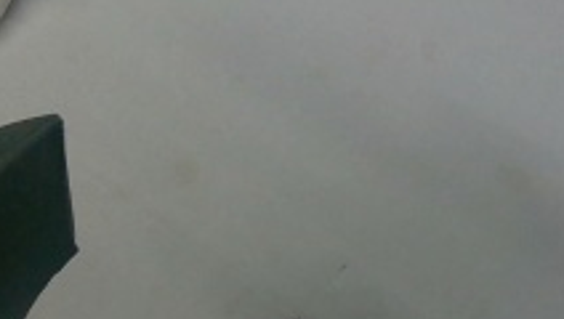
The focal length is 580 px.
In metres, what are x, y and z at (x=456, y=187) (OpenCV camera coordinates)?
(0.046, 0.007, 0.154)

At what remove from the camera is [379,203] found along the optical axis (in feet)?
0.501

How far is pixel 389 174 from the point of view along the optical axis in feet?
0.512

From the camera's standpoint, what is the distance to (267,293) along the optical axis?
144 millimetres

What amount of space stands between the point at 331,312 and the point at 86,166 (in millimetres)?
76

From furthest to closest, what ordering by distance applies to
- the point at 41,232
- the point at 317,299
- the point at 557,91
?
the point at 557,91 → the point at 317,299 → the point at 41,232

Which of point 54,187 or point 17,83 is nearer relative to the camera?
point 54,187

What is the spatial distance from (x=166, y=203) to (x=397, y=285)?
0.062 m

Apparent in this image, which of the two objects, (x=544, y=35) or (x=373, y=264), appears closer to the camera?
(x=373, y=264)

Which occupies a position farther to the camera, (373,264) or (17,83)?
(17,83)

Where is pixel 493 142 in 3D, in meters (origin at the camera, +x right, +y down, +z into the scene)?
(0.058, -0.005, 0.159)

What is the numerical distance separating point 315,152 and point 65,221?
0.082 metres

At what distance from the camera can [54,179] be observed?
8.5cm

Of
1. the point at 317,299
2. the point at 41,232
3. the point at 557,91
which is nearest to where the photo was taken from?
the point at 41,232

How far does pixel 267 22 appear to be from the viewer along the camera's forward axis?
0.582ft

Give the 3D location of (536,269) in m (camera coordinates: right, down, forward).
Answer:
(0.063, 0.027, 0.145)

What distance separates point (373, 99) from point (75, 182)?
0.280 ft

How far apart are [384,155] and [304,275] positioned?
39 mm

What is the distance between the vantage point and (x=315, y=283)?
0.145 m

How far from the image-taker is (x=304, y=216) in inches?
5.98

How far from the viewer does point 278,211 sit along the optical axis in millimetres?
153

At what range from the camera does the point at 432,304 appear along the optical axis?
0.142m

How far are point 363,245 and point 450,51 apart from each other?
0.217 ft
